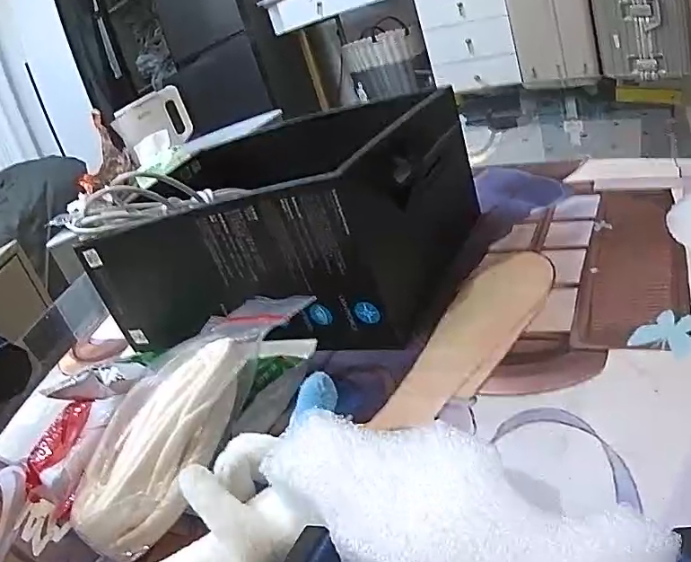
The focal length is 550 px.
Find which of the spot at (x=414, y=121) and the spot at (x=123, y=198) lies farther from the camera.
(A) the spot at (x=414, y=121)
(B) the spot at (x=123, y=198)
B
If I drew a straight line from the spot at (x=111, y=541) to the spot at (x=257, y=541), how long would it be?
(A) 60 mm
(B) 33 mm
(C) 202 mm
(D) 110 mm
A
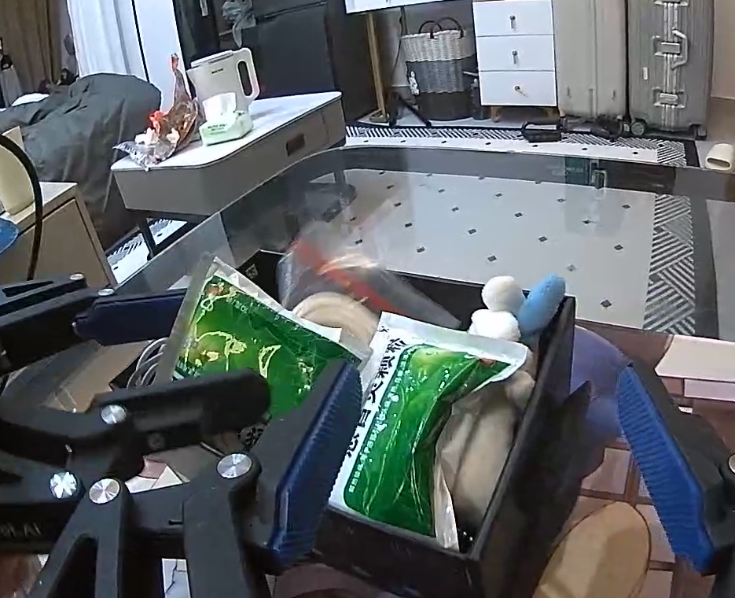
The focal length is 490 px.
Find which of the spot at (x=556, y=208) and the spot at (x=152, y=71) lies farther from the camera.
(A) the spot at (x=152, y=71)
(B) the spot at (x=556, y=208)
A
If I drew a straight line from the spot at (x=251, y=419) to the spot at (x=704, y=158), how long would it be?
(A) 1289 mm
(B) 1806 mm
B
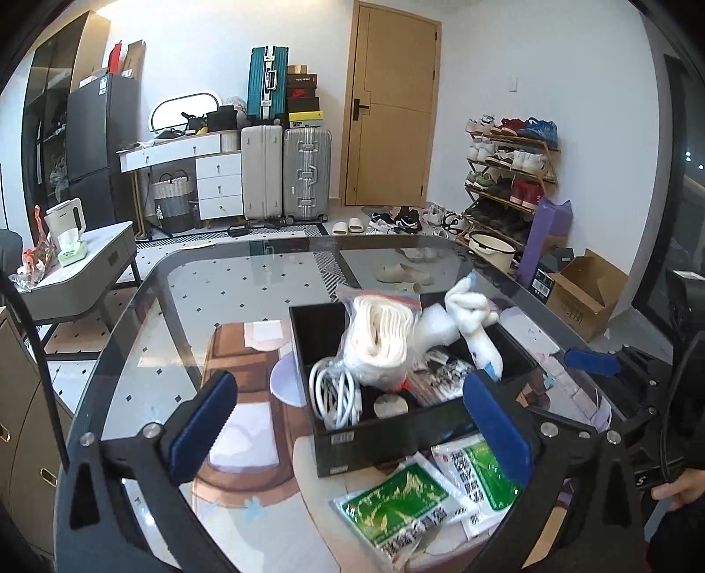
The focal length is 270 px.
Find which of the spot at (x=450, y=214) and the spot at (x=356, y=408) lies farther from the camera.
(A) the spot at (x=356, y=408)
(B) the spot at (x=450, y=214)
B
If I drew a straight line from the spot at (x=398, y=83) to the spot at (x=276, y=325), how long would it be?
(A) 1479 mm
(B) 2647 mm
B
